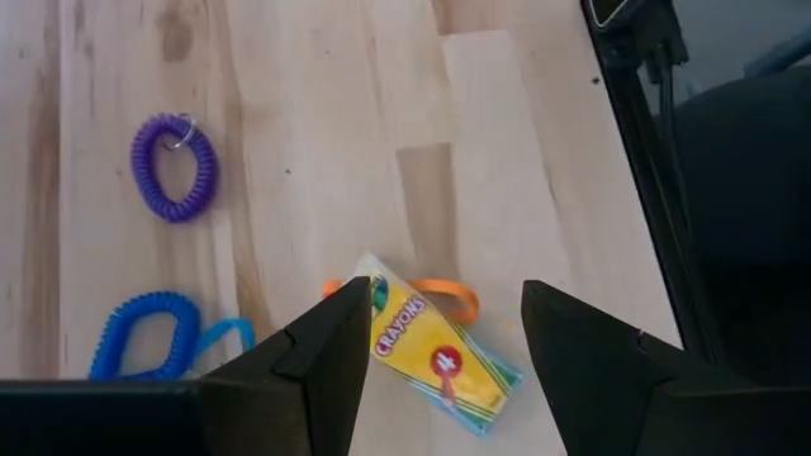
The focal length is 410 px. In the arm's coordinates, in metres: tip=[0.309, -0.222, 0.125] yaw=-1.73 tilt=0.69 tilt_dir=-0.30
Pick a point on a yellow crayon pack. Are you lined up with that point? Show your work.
Yellow crayon pack: at (423, 346)
Where the gripper would land if lowered straight down: (408, 334)
Error right in the picture ≈ 0.007 m
Error up in the picture ≈ -0.006 m
Picture right, in the arm's axes = (cos(yaw), sin(yaw)) = (cos(-1.73), sin(-1.73)) = (-0.159, -0.987)
Picture up, in the arm's axes = (-sin(yaw), cos(yaw)) = (0.987, -0.159)
Move = error right * picture right + error up * picture up = 0.007 * (-0.159, -0.987) + (-0.006) * (0.987, -0.159) = (-0.007, -0.006) m
Goal = tip + move = (0.309, -0.222) + (-0.007, -0.006) = (0.302, -0.228) m
Distance to move = sqrt((-0.007)^2 + (-0.006)^2) = 0.009 m
Lined up (within 0.02 m)? 0.009 < 0.02, so yes
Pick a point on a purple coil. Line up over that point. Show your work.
Purple coil: at (175, 210)
Where the gripper would land if lowered straight down: (408, 334)
Error right in the picture ≈ -0.121 m
Error up in the picture ≈ 0.062 m
Picture right, in the arm's axes = (cos(yaw), sin(yaw)) = (cos(-1.73), sin(-1.73)) = (-0.159, -0.987)
Picture up, in the arm's axes = (-sin(yaw), cos(yaw)) = (0.987, -0.159)
Move = error right * picture right + error up * picture up = -0.121 * (-0.159, -0.987) + 0.062 * (0.987, -0.159) = (0.080, 0.110) m
Goal = tip + move = (0.309, -0.222) + (0.080, 0.110) = (0.389, -0.112) m
Distance to move = sqrt(0.080^2 + 0.110^2) = 0.136 m
Lined up before the move (within 0.02 m)? 0.136 >= 0.02, so no
